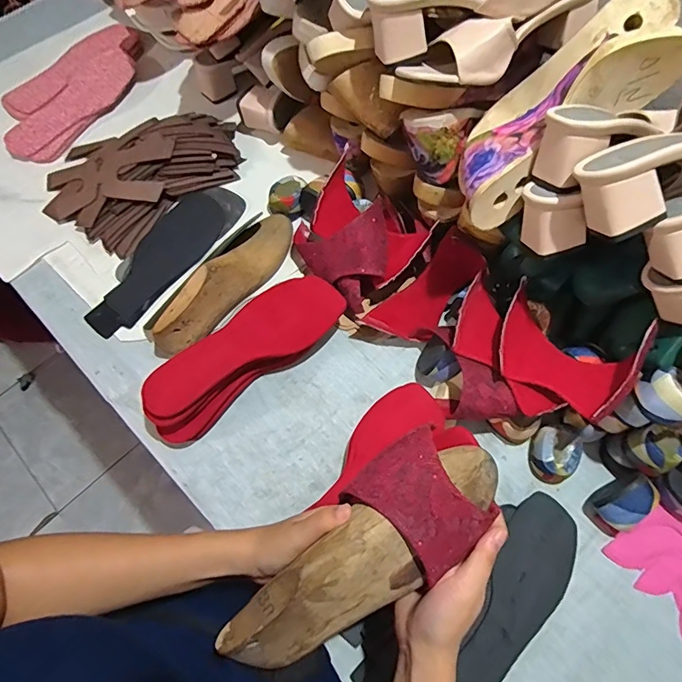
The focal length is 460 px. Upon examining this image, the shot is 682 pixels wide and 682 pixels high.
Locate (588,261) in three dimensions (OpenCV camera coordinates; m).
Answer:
(0.266, -0.086, 0.491)

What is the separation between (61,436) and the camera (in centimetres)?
139.6

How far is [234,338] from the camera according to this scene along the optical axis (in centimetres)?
53.6

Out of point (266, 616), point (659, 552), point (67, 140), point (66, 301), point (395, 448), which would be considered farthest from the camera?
point (67, 140)

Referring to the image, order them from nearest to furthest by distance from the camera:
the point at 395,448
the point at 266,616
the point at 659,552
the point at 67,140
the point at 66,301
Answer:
the point at 266,616 < the point at 395,448 < the point at 659,552 < the point at 66,301 < the point at 67,140

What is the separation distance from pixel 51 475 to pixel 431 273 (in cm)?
129.5

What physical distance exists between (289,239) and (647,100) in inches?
17.18

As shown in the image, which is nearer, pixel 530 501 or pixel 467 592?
pixel 467 592

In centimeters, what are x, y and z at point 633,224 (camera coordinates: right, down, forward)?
(24.2, -9.6, 37.6)

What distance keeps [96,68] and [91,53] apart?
0.055 m

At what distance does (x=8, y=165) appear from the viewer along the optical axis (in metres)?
0.740

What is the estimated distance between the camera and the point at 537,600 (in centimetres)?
48.1

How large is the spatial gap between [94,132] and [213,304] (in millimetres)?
423

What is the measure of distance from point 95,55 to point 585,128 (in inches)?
32.31

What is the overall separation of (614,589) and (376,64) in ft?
2.086

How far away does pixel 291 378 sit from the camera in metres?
0.596

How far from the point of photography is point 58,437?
4.580 feet

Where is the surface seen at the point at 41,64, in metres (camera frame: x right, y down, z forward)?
(-0.530, -0.490, 0.823)

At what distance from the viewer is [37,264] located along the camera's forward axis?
663mm

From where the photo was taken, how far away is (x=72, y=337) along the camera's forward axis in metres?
0.621

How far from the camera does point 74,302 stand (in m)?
0.639

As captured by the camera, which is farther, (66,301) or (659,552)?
(66,301)

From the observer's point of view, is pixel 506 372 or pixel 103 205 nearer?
pixel 506 372
